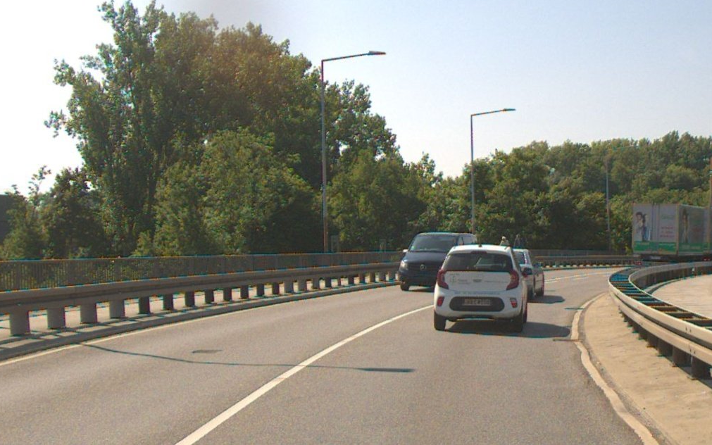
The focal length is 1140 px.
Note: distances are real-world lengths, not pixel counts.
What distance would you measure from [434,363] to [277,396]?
3.65 meters

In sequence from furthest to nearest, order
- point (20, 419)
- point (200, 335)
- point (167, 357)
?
point (200, 335)
point (167, 357)
point (20, 419)

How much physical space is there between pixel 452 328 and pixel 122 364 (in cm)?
758

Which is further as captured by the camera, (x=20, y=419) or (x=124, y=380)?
(x=124, y=380)

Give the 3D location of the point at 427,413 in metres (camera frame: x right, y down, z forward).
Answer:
(0.64, 1.63, 10.13)

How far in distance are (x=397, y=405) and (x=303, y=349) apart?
550 centimetres

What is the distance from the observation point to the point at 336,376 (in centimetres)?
1308

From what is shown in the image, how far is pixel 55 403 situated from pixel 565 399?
4896 millimetres

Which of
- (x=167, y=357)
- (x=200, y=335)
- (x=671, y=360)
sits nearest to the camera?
(x=671, y=360)

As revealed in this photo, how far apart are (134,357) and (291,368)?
241 cm

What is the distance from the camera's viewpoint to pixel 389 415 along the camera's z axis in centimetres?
999

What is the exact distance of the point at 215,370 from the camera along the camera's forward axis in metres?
13.5

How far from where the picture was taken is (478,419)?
980 centimetres

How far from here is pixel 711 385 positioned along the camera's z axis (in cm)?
1104

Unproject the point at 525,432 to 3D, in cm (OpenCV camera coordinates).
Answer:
(137, 162, 910)

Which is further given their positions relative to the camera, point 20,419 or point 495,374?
point 495,374

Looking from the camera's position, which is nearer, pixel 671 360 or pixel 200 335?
pixel 671 360

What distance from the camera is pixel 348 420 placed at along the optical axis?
31.9ft

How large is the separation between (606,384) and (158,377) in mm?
4924

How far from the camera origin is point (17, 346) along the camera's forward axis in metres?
15.5

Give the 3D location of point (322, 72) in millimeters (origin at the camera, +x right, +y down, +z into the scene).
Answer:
(-1336, -5768, 46189)

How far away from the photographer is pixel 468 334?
19099mm

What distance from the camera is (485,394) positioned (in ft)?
37.4
